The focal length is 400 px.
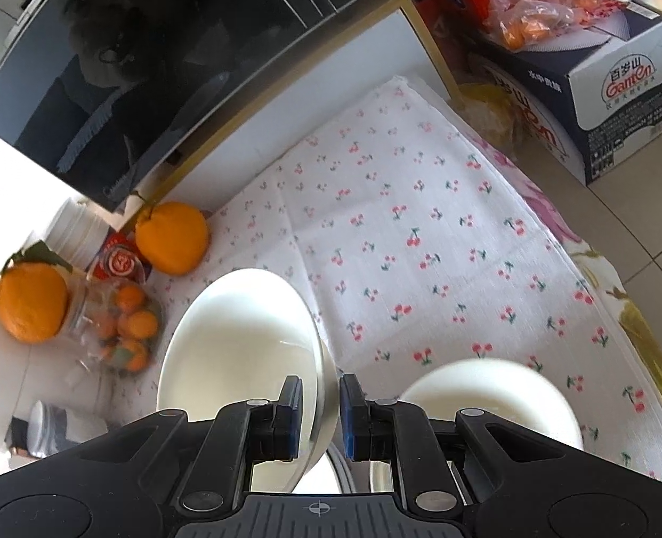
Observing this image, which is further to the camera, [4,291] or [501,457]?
[4,291]

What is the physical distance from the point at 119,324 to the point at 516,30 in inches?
26.58

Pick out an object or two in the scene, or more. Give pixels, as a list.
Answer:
- white dish (485, 391)

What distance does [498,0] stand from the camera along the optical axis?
45.7 centimetres

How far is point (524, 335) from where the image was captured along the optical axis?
0.243 meters

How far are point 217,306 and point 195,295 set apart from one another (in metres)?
0.302

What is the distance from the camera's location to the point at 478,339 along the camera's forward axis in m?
0.262

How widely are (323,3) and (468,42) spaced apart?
0.384m

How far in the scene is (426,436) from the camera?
7.9 centimetres

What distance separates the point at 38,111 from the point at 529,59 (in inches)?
25.06

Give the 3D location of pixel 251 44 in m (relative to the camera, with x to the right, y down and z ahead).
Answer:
(-0.084, -0.245, 0.377)

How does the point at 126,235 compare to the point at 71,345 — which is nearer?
the point at 71,345

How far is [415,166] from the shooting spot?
0.373 meters

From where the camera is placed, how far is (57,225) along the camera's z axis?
17.03 inches

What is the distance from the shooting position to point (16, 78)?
29.8 centimetres

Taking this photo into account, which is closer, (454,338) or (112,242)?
(454,338)

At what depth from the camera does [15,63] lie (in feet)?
0.938

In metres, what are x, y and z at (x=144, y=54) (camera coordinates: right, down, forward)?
(-0.197, -0.232, 0.348)
